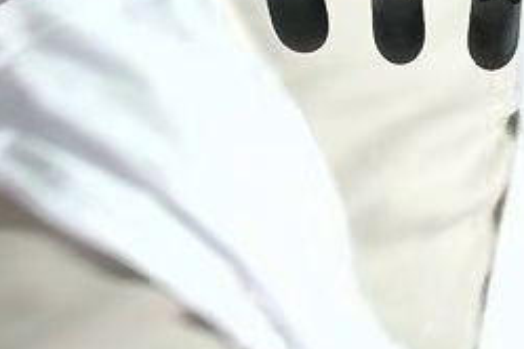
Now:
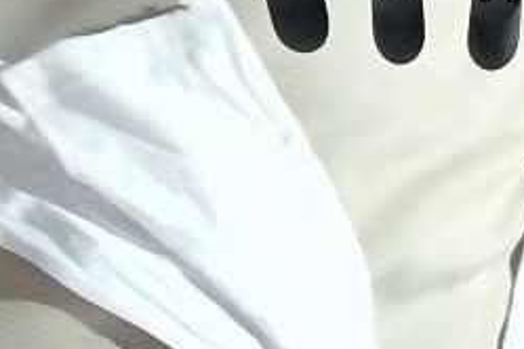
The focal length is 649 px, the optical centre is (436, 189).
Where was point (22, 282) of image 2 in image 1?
[4, 215]
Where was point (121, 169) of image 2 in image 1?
[94, 107]
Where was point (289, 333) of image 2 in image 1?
[262, 267]
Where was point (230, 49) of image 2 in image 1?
out of view
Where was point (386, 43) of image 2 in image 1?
on the gripper
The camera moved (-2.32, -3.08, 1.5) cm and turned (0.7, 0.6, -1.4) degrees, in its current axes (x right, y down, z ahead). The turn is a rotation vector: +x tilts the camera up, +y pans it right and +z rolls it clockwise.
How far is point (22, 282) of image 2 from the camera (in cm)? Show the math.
Same point in image 1: (4, 215)
Lens distortion: small
Without the rotation = (4, 215) rotated by (-0.7, -0.6, 1.4) degrees = (-7, 212)
Disparity in y = 212 - 282 = -70 px
Pixels from centre = 212 - 189 = 23 px
Depth = (focal length · move down - pixels from centre · move ahead) / disparity = (649 · (-3.08) - 23 · 1.5) / (-70) = (-1998.92 - 34.5) / (-70) = -2033.42 / (-70) = 29.0 cm
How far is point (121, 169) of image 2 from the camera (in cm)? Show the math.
Same point in image 1: (94, 107)
Lens distortion: small
Without the rotation = (94, 107) rotated by (-0.7, -0.6, 1.4) degrees = (88, 106)
Disparity in y = 106 - 169 = -63 px
Pixels from centre = 106 - 189 = -83 px
Depth = (focal length · move down - pixels from centre · move ahead) / disparity = (649 · (-3.08) - (-83) · 1.5) / (-63) = (-1998.92 - (-124.5)) / (-63) = -1874.42 / (-63) = 29.8 cm
